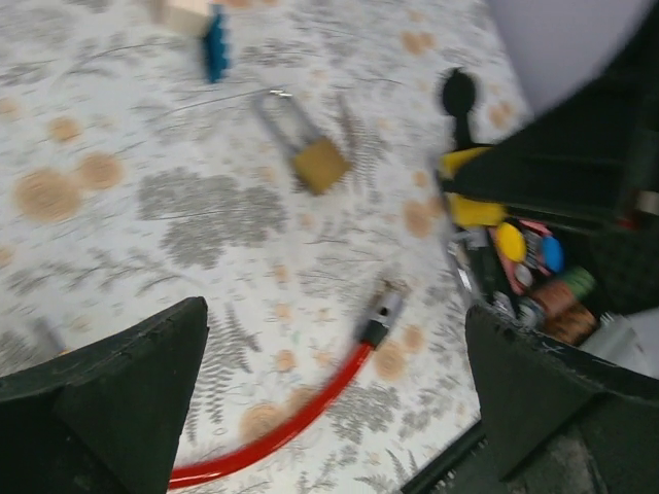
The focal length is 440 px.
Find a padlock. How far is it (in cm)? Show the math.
Location: (319, 164)
Opposite edges: (262, 93), (334, 182)
Size in the image = sqrt((334 - 262)^2 + (182 - 93)^2) = 114 px
True size ≈ 11.6 cm
Depth = focal length * true size / size in the image = 440 * 11.6 / 114 = 44.8 cm
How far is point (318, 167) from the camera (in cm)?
44.3
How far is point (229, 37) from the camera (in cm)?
44.0
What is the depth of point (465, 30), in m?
0.707
